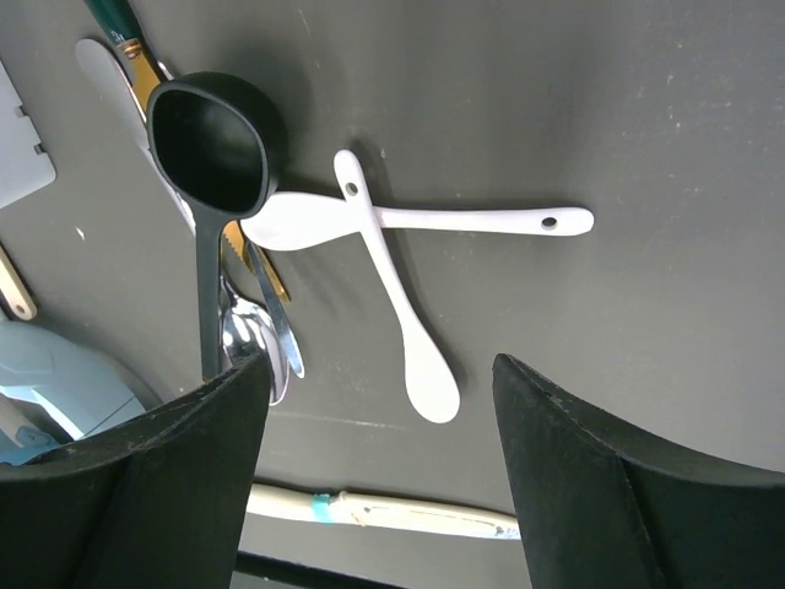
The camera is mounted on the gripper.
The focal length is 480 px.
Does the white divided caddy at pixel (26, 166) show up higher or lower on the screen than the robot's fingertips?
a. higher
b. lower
a.
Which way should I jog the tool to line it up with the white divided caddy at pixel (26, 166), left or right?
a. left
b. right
a.
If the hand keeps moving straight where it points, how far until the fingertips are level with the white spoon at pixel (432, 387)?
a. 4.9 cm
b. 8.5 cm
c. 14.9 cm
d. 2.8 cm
d.
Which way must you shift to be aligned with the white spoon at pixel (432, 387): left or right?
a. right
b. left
a.
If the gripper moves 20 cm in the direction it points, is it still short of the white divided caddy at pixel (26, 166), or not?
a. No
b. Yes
a.
